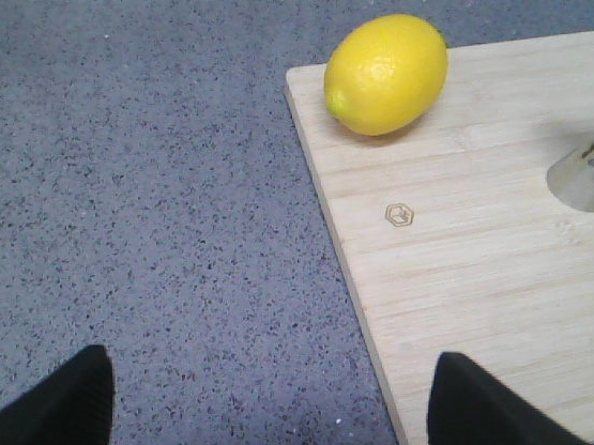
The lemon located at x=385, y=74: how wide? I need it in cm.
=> 7.7 cm
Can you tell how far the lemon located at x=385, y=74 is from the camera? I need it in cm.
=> 29.9 cm
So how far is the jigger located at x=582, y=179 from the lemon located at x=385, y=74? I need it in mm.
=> 132 mm
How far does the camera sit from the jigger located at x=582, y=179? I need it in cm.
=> 31.2 cm
